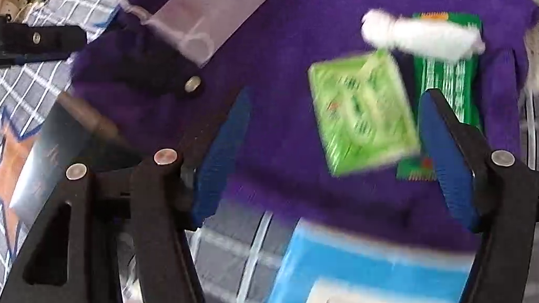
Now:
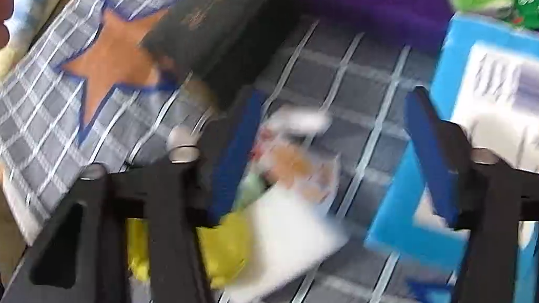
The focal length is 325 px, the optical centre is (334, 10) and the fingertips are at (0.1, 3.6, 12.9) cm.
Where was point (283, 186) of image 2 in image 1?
out of view
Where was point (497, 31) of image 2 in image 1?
[356, 257]
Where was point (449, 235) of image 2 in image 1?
out of view
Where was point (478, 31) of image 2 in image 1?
[324, 260]
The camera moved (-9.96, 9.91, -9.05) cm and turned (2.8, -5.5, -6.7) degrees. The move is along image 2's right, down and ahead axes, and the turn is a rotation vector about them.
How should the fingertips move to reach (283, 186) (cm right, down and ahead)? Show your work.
Same point in image 1: out of view, so can't triangulate
Depth ≈ 16.0 cm
Right of the camera ≈ -2.8 cm
Down from the camera ≈ 9.8 cm
Offset = (right, down, depth) - fingertips = (-2.8, 9.8, 16.0) - (0.1, 3.6, 12.9) = (-2.9, 6.2, 3.1) cm
Would the fingertips close on that exact spot? no
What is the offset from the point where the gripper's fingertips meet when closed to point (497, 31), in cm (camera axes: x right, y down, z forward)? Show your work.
Same point in image 1: (356, 257)
Lens distortion: too large to triangulate
Depth ≈ 19.2 cm
Right of the camera ≈ 10.6 cm
Down from the camera ≈ 1.4 cm
Offset = (right, down, depth) - fingertips = (10.6, 1.4, 19.2) - (0.1, 3.6, 12.9) = (10.5, -2.2, 6.3) cm
Would the fingertips close on that exact spot? no
